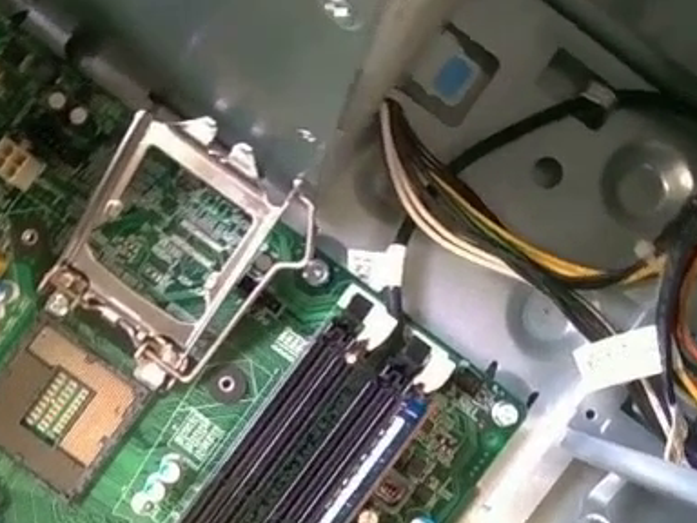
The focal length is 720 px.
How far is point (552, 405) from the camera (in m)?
0.23
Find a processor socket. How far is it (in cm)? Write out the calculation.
Pixel: (77, 389)
Opposite edges: (3, 371), (109, 447)
Size in the image = √((109 − 3)² + (447 − 371)²) = 130 px
Actual size ≈ 4.0 cm
Depth = focal length × actual size / size in the image = 720 × 4.0 / 130 = 22.2 cm
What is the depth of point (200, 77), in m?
0.17
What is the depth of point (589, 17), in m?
0.22
